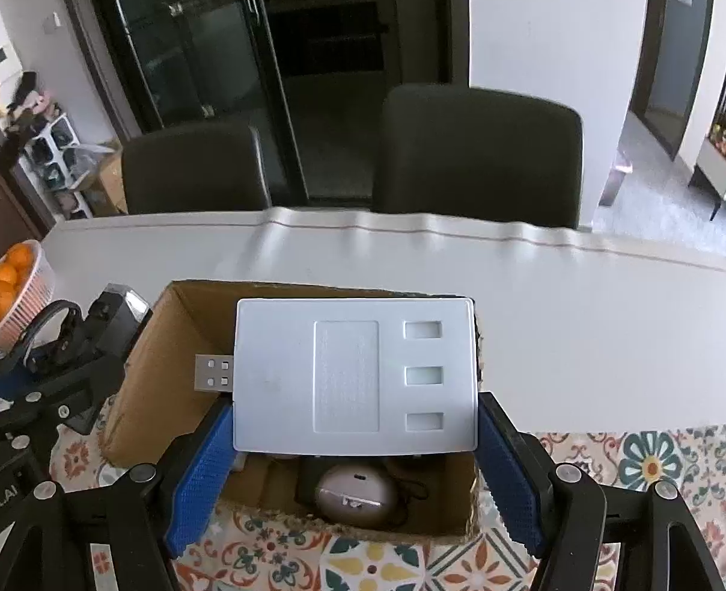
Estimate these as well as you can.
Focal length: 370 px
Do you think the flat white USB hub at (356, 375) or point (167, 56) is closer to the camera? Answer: The flat white USB hub at (356, 375)
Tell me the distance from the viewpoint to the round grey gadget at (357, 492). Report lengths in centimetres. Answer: 25.4 centimetres
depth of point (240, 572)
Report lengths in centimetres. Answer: 25.4 centimetres
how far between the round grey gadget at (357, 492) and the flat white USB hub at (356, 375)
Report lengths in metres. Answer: 0.193 metres
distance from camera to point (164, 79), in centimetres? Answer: 130.3 centimetres
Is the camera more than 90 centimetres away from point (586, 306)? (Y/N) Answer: N
